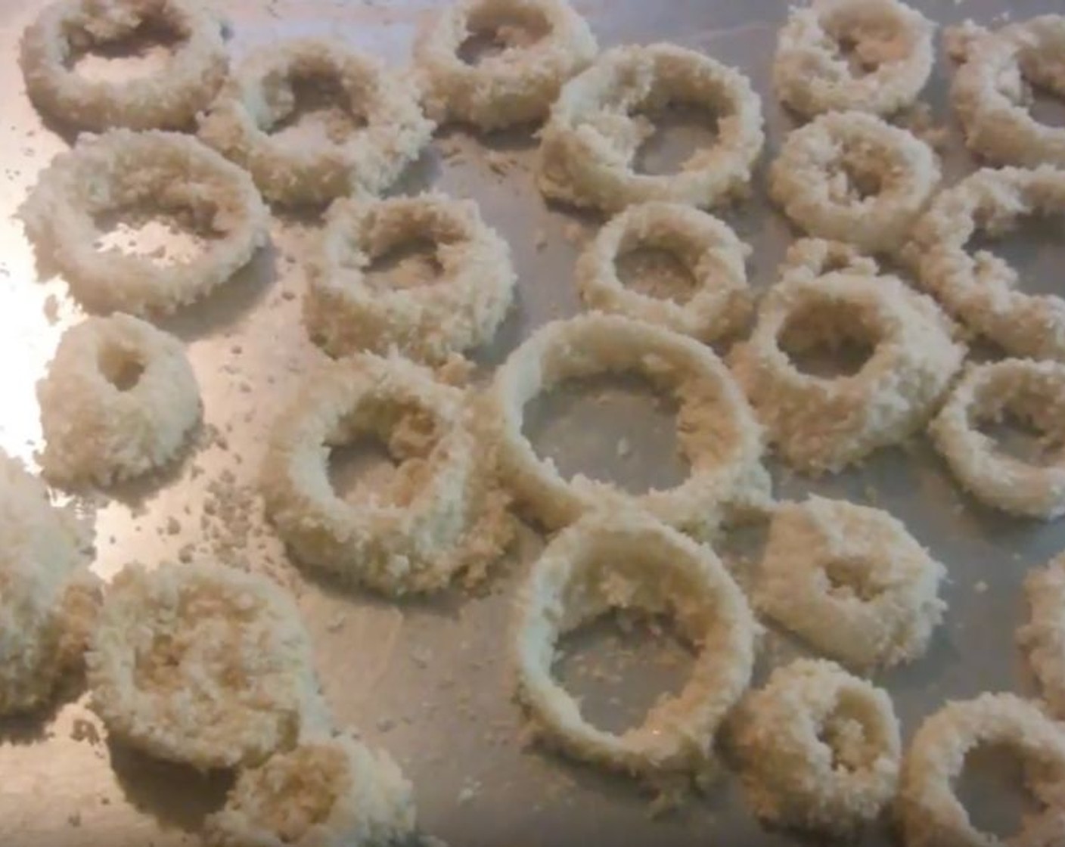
Query: does the panko-coated onion ring at pixel x=667, y=367 exceed 2000 mm in distance from the camera
Result: no
Query: Length of the straight line joining the panko-coated onion ring at pixel x=667, y=367 and the uncooked onion ring at pixel x=652, y=588, in millimetres?
Result: 77
Query: What's the z-distance of the uncooked onion ring at pixel x=652, y=588 from the camera, in millimetres?
Result: 654
Query: Depth of the spot at x=686, y=696 from the viewer, in millimetres?
Result: 633
Query: Please give distance of the spot at x=660, y=584 from the spot at x=686, y=696. I need it in millimetres.
Result: 36
Query: What's the camera depth reading for the spot at x=660, y=584, in millimetres?
Result: 653
Query: How far from the camera would you say the spot at x=370, y=215 is, in millimetres?
Result: 722
Query: How far is the spot at x=424, y=700 from where the picture was taken, in millimetres?
Result: 639
